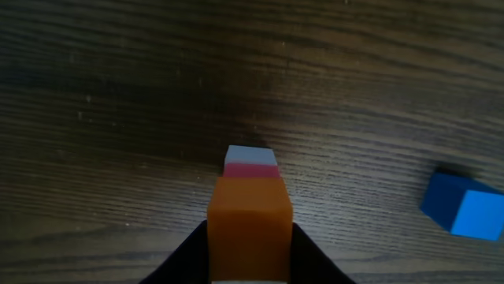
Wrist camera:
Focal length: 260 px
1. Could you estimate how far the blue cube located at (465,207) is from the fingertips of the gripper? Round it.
Roughly 12 centimetres.
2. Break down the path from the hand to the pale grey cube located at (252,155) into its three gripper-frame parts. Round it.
Estimate: 0 centimetres to the right, 1 centimetre up and 5 centimetres forward.
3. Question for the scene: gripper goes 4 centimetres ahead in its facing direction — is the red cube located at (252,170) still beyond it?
no
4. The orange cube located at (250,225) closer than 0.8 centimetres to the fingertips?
no
